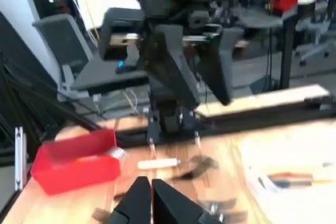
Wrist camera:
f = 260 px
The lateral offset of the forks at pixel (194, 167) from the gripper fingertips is 12 cm to the right.
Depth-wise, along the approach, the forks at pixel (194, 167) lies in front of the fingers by 38 cm.
